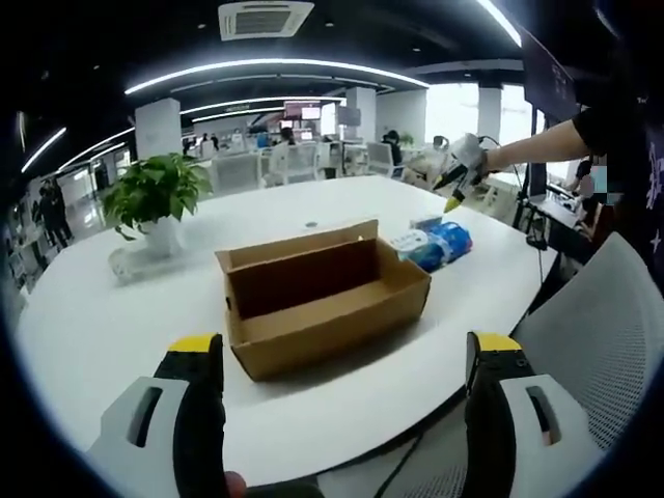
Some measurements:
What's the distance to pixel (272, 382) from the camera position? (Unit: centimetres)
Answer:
~24.6 centimetres.
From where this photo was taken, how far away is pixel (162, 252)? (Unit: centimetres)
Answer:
~50.4 centimetres.
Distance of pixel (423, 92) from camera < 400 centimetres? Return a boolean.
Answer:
False
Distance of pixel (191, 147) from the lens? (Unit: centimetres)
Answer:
~487.8 centimetres.
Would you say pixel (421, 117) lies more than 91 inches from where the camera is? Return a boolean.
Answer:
True
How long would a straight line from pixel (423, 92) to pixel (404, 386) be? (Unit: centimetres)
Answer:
~678.4 centimetres.
